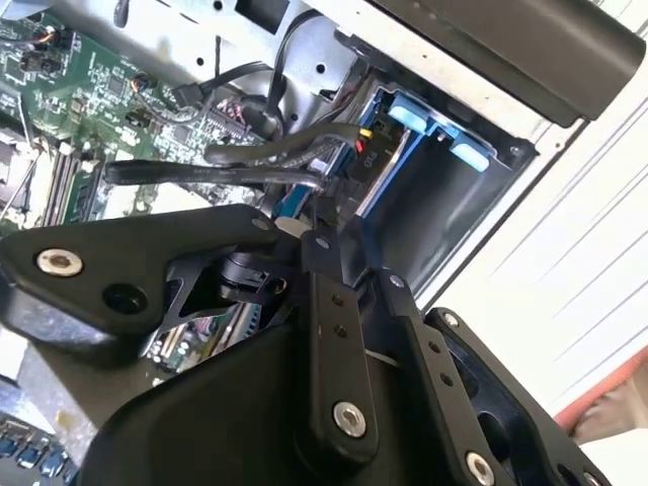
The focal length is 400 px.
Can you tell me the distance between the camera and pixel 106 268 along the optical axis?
71mm

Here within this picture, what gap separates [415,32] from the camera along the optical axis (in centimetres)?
14.0

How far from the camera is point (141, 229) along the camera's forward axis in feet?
0.278

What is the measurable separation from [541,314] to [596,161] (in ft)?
0.492

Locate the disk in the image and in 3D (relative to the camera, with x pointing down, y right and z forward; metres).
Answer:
(390,168), at (-0.034, 0.031, 0.184)

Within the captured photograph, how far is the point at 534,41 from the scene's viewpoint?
13.5cm

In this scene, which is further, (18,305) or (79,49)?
(79,49)

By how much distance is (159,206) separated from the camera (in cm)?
33.8

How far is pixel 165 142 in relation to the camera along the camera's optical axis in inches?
12.63

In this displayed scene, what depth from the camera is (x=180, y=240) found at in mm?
88

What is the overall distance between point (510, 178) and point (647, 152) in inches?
8.82

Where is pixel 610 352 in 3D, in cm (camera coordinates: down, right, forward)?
(11.0, 28.7, 39.5)

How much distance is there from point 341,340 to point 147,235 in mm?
46

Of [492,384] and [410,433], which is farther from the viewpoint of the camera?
[492,384]

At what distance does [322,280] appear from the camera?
9.7 cm

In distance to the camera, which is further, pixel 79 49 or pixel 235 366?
pixel 79 49

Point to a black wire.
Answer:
(218, 174)

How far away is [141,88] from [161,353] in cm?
25.9

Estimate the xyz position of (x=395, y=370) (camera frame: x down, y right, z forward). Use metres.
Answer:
(0.028, 0.016, 0.088)
